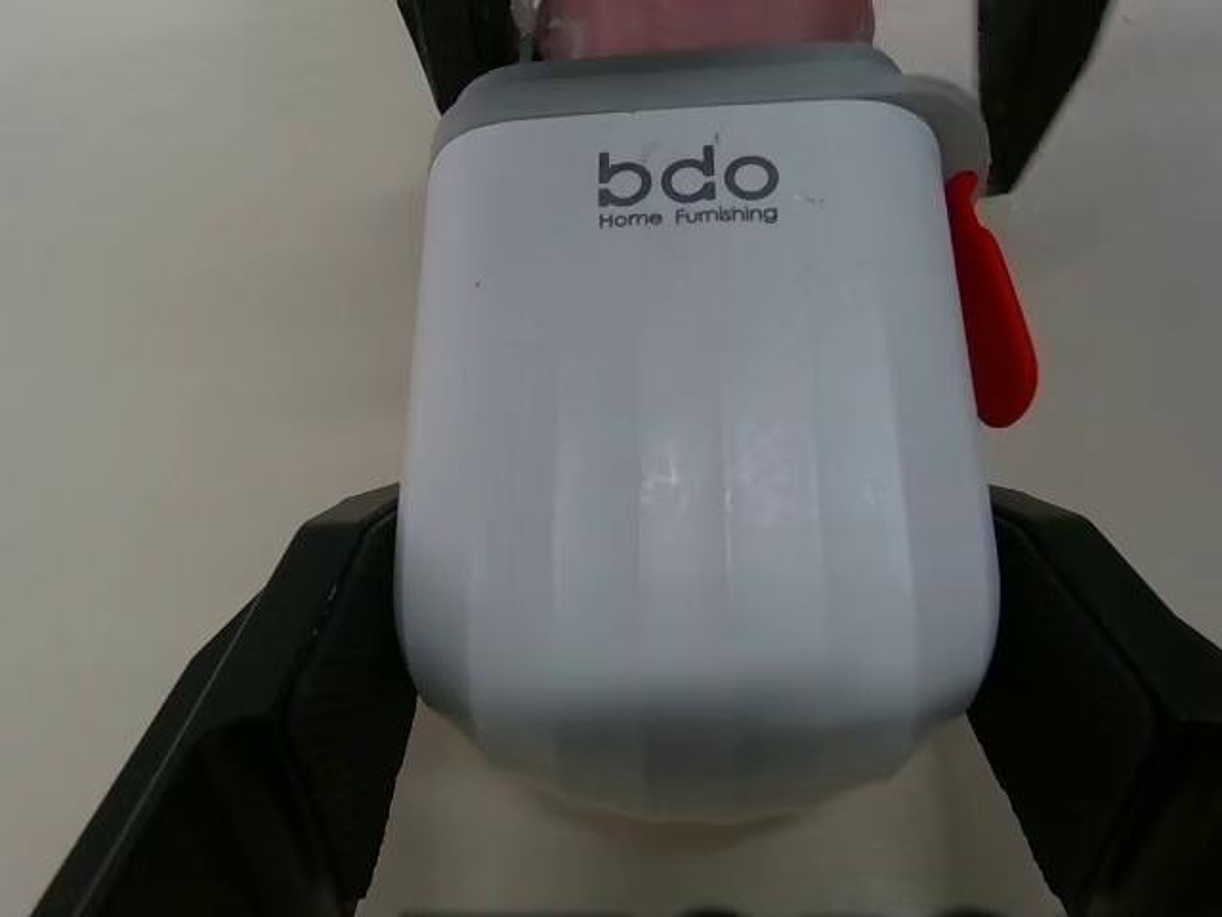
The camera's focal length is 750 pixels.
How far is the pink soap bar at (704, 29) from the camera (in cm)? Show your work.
True size: about 4.3 cm
Opposite edges: (541, 29), (871, 29)
Size in the image = 871 - 541 = 330 px
Depth = focal length * true size / size in the image = 750 * 4.3 / 330 = 9.8 cm
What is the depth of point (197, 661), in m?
0.063
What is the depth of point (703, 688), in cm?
6.4
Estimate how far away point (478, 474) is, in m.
0.071
